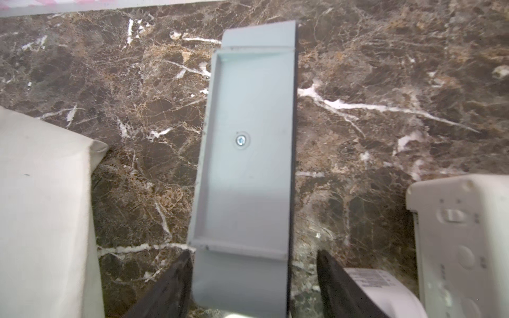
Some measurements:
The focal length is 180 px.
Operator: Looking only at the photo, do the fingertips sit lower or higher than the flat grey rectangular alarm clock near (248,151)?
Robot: Lower
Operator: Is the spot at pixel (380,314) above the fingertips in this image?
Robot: No
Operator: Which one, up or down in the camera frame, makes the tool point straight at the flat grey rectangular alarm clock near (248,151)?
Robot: Up
